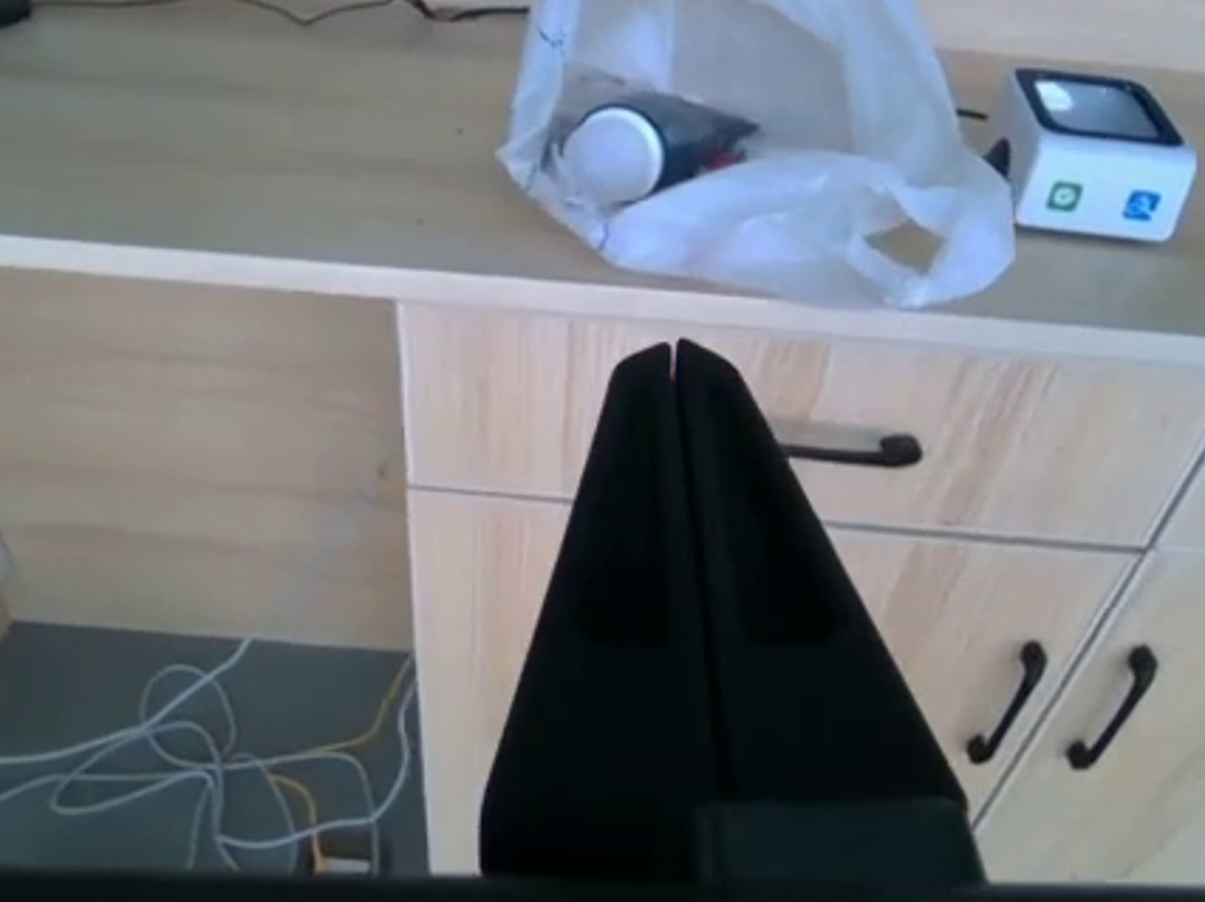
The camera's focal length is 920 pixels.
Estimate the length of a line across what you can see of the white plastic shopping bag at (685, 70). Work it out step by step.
Real size ≈ 24.8 cm
Endpoints: (528, 42), (953, 120)
Apparent size = √((953 - 528)² + (120 - 42)²) = 432 px
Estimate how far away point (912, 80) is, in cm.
55.2
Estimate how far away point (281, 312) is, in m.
1.067
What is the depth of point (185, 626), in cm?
143.9
